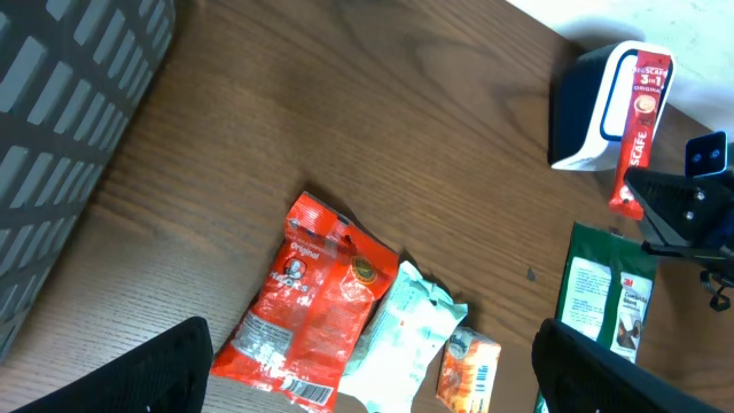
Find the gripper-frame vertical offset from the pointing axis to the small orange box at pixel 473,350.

down 19.1 centimetres

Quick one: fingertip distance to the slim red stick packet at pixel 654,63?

41.0 centimetres

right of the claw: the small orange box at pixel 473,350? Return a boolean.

true

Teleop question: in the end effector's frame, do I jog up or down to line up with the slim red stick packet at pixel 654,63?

up

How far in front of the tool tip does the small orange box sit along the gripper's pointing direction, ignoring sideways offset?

17.3 centimetres

